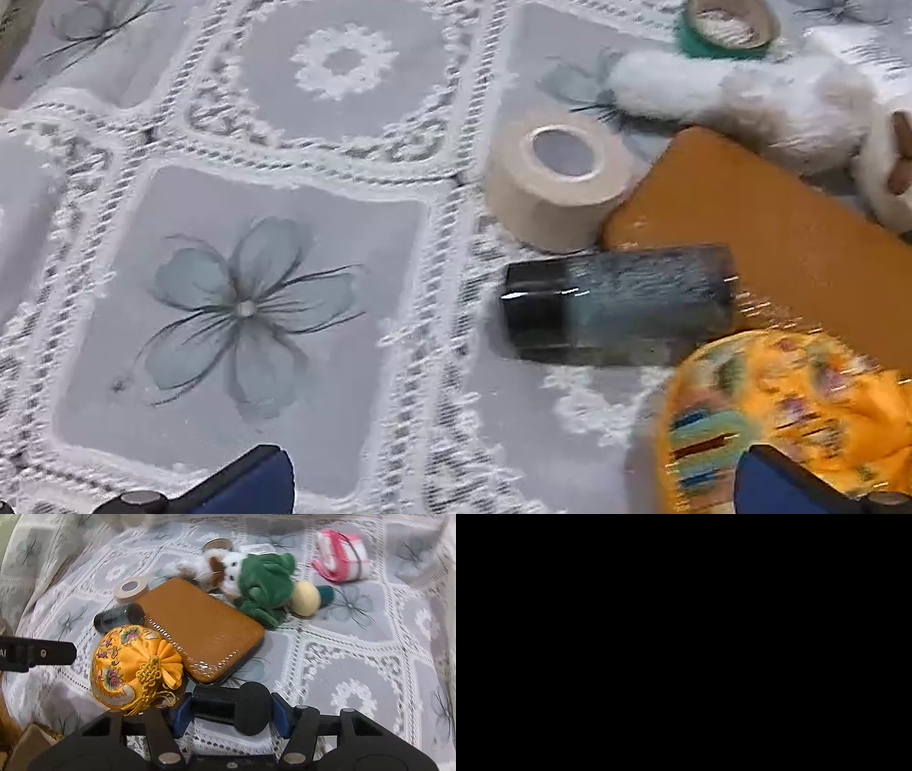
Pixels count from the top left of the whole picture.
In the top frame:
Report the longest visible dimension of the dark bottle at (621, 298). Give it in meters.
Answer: 0.07 meters
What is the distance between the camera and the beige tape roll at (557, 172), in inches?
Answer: 9 inches
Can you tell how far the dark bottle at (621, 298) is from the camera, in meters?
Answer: 0.20 meters
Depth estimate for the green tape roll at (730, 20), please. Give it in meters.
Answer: 0.33 meters
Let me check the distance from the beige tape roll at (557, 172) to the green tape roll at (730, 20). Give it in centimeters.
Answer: 16 centimeters
